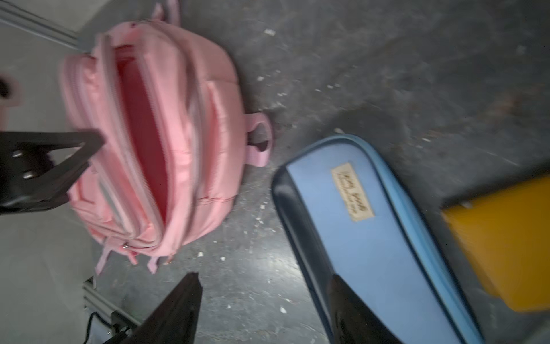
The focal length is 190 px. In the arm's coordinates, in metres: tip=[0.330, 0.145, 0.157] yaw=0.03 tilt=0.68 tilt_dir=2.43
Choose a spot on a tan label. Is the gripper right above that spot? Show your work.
Tan label: pixel (352, 191)
Spot straight below the gripper: (321, 222)
Gap right in the picture ≈ 0.029 m
Gap up in the picture ≈ 0.031 m
Picture right, in the arm's axes = (cos(yaw), sin(yaw)) = (cos(0.03), sin(0.03)) = (1.000, 0.030)
Picture up, in the arm's axes = (-sin(yaw), cos(yaw)) = (-0.030, 1.000)
Move = gap right × picture right + gap up × picture up = 0.029 × (1.000, 0.030) + 0.031 × (-0.030, 1.000) = (0.028, 0.032) m
New position = tip + move = (0.330, 0.145) + (0.028, 0.032) = (0.358, 0.177) m
Distance to move = √(0.028² + 0.032²) = 0.043 m
Lined up (within 0.02 m)? 0.043 ≥ 0.02, so no
